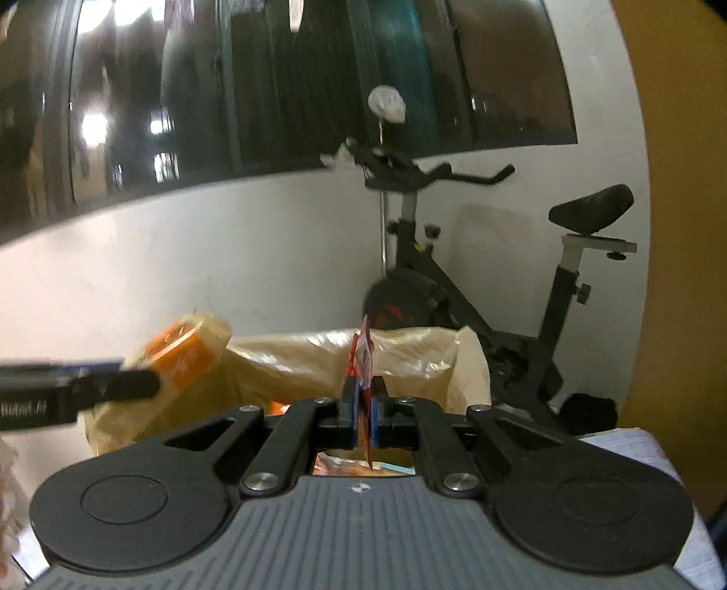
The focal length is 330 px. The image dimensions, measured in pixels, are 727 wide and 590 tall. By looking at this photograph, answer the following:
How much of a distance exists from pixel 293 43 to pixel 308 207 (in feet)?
3.006

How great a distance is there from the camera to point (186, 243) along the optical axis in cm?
105.3

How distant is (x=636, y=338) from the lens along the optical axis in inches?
32.32

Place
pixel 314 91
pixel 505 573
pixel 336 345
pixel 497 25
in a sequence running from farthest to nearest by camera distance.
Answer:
pixel 314 91 → pixel 497 25 → pixel 336 345 → pixel 505 573

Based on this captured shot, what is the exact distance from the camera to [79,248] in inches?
32.21

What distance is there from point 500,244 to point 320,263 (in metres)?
0.724

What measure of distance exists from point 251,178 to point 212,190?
16.6cm

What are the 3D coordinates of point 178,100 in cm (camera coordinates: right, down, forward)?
(-74.6, -83.0, 108.0)

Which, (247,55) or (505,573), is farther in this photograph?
(247,55)

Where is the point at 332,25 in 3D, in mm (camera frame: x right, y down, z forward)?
(-147, -1522, 1419)

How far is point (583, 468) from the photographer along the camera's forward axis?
51 mm

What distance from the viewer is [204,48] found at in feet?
3.560

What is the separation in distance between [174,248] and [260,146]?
59.6 cm

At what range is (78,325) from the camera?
2.758 feet

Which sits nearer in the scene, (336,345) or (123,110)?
(336,345)

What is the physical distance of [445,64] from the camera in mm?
1269

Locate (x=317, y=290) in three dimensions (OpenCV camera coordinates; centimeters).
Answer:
(-17.0, -4.2, 140.5)

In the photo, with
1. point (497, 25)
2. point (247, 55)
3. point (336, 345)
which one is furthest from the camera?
point (247, 55)

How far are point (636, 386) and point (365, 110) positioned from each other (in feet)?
5.554

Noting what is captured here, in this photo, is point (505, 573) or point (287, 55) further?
point (287, 55)

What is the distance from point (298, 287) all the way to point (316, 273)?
0.097 meters

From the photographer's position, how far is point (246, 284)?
1.212m

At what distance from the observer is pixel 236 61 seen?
117.6cm
